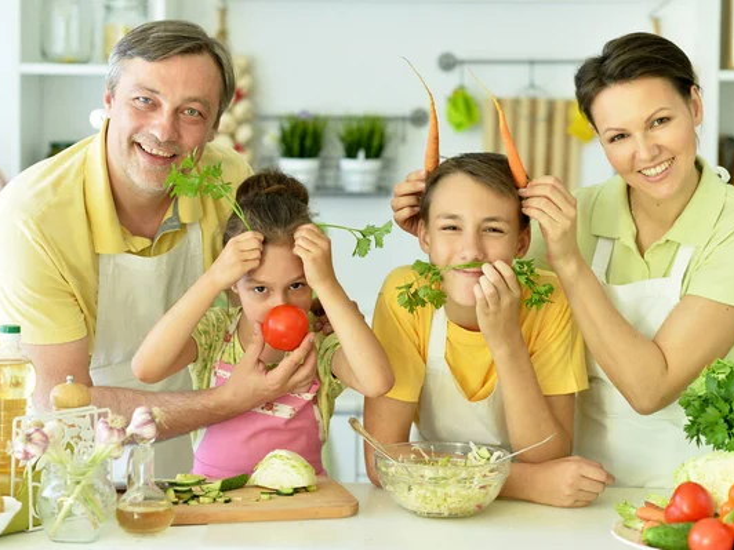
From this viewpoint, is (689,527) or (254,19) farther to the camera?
(254,19)

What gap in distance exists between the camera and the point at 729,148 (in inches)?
158

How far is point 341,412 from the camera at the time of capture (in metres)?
3.94

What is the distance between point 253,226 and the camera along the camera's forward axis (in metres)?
2.26

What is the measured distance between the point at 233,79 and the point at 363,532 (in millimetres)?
1173

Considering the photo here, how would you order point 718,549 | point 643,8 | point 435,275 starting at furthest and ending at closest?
point 643,8, point 435,275, point 718,549

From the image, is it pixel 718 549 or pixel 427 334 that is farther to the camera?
pixel 427 334

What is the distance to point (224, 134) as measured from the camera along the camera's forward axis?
4294 millimetres

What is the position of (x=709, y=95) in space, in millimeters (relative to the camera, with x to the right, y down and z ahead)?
(1223, -640, 3854)

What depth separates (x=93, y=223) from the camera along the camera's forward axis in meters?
2.39

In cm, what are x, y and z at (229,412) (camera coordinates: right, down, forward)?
(-29, 29, 228)

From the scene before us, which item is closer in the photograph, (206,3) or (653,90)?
(653,90)

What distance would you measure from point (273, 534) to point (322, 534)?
0.26 feet

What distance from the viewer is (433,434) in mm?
2295

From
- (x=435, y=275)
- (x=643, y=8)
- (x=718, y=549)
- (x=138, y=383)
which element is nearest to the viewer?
(x=718, y=549)

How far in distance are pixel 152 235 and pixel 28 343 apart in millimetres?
413

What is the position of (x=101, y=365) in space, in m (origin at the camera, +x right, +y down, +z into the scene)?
(-0.62, 0.21, 2.52)

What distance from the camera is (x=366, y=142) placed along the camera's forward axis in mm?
4309

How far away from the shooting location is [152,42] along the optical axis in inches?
91.8

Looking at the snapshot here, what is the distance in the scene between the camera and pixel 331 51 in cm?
441

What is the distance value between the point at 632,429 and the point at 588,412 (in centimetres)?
11

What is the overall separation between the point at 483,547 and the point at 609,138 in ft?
3.17

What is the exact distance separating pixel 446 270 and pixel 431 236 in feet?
0.45
